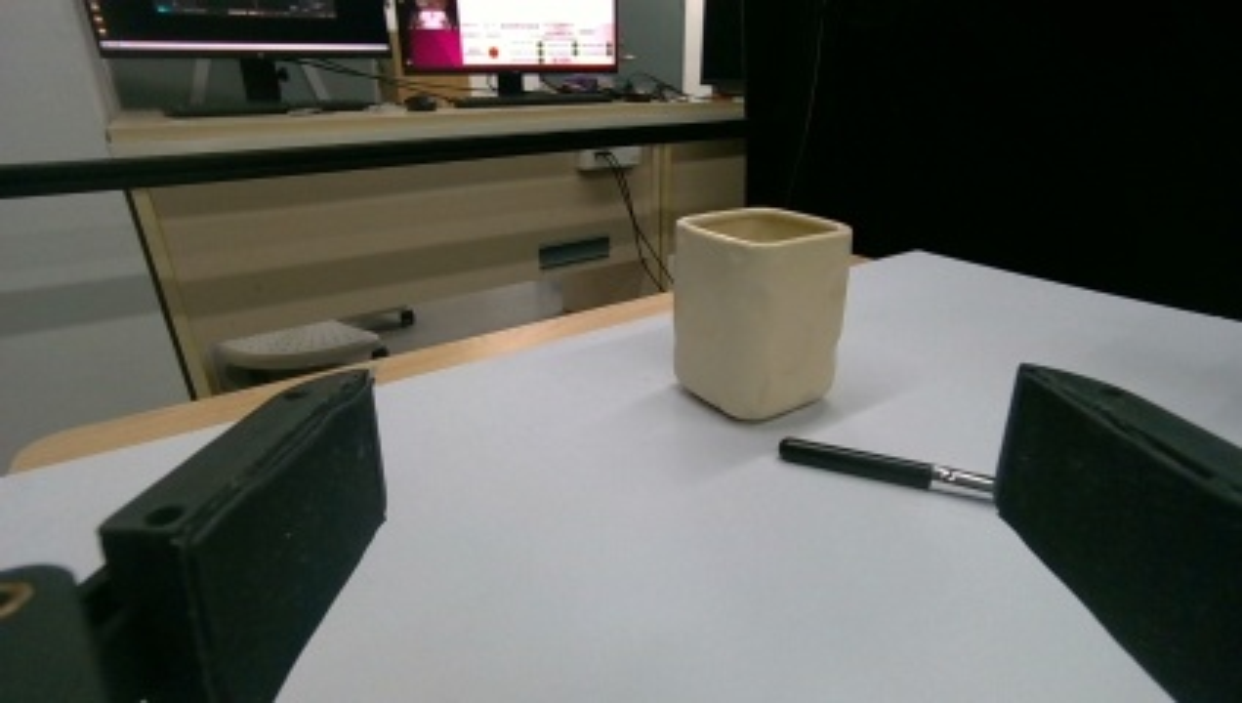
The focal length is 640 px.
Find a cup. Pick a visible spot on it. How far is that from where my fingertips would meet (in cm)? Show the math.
Where the fingertips would meet: pixel (676, 393), depth ≈ 11.4 cm
Cup: pixel (760, 256), depth ≈ 32.3 cm
Ahead = object depth - fingertip depth = 32.3 - 11.4 = 20.9 cm
Right of the fingertips ≈ 6.0 cm
Down from the fingertips ≈ -5.6 cm
Straight-line distance = sqrt(ahead^2 + right^2 + down^2) = sqrt(20.9^2 + 6.0^2 + (-5.6)^2) = 22.5 cm
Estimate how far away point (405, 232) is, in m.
1.41
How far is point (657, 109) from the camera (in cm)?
148.2
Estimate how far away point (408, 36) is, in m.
1.63
